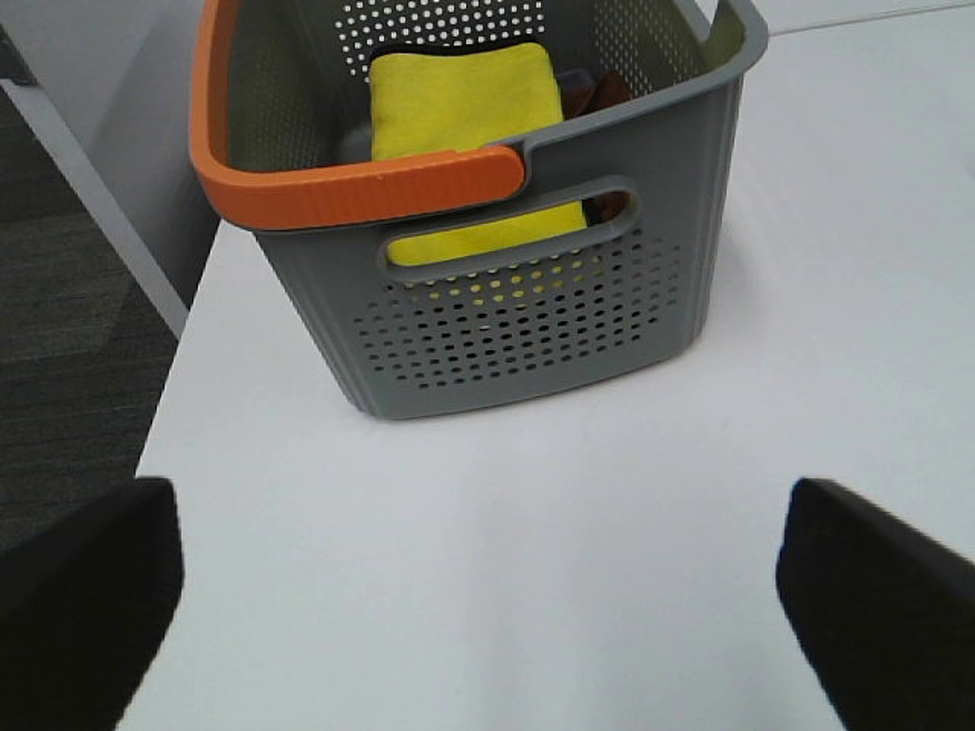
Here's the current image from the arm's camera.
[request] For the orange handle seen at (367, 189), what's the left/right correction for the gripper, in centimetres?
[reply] 4.2 centimetres to the left.
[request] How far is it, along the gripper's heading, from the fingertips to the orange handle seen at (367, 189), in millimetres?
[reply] 188 millimetres.
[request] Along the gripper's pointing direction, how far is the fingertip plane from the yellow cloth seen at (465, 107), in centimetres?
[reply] 44.5 centimetres.
